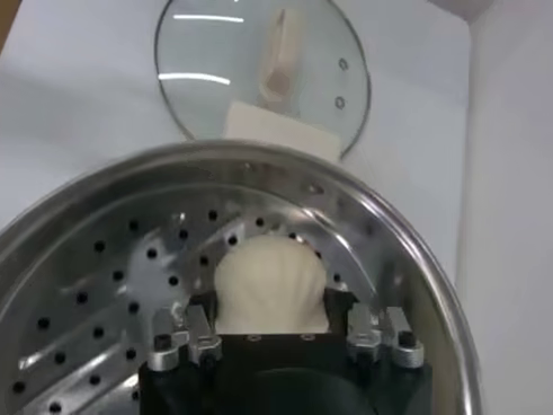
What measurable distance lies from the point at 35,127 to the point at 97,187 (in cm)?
23.1

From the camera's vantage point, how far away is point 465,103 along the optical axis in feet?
1.885

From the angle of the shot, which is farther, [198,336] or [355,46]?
[355,46]

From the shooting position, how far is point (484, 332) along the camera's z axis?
1.539 feet

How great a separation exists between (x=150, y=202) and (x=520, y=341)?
0.435 metres

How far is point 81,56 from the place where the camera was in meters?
0.395

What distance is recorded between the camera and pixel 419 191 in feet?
1.680

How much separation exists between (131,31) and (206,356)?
40.6 cm

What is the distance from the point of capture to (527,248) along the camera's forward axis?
45.5cm

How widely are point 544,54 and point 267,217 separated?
474 mm

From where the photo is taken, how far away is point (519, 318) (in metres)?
0.439

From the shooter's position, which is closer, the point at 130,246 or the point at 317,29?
the point at 130,246

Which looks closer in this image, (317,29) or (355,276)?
(355,276)

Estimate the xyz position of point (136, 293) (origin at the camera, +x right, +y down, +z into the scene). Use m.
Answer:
(-0.091, 0.056, 0.234)

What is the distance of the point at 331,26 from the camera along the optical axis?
0.518m

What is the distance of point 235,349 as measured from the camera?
15.5cm

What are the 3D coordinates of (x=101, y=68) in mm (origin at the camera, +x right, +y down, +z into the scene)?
(-194, -154, 401)
